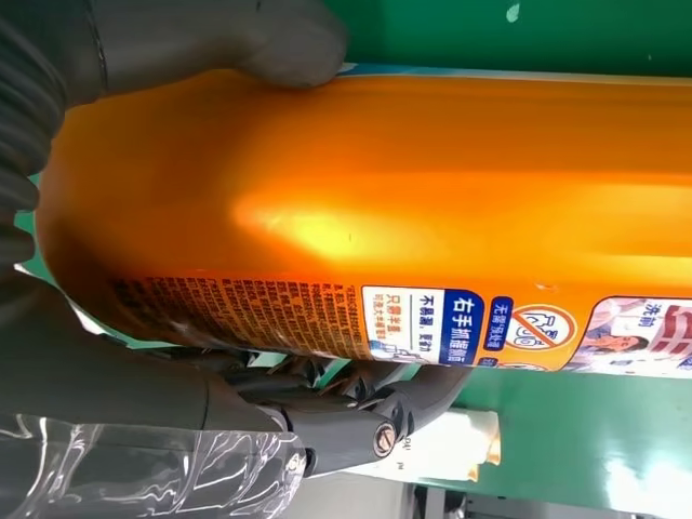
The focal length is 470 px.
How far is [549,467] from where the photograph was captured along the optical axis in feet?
1.158

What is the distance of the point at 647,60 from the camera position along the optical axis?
0.118 meters

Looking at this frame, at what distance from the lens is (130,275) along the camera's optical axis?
0.123 metres

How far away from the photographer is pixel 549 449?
0.324 meters

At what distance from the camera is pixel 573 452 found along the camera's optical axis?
0.320m

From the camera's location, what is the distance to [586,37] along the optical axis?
4.63 inches

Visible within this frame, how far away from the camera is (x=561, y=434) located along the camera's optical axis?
0.299 m

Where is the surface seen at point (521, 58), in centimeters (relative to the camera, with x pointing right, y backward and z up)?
(4.8, -12.6, 5.5)

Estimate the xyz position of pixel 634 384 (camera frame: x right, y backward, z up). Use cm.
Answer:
(14.9, -23.2, -6.5)

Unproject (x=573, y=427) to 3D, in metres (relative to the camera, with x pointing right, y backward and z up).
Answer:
(0.145, -0.286, -0.107)

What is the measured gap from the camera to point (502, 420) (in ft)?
0.976

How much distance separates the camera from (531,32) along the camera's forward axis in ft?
0.393
